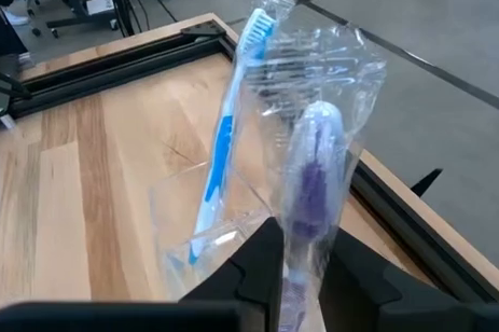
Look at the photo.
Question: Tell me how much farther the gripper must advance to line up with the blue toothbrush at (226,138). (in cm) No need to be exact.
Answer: 12cm

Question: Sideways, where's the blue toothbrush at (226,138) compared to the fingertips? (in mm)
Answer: Left 35mm

